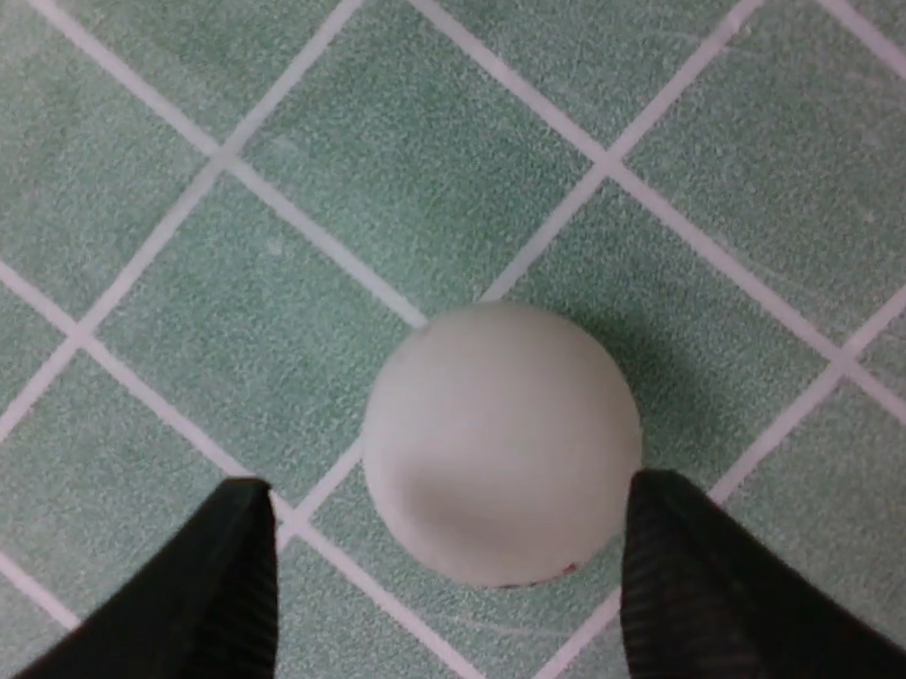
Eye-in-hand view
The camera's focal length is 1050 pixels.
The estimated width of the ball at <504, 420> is 41 millimetres.
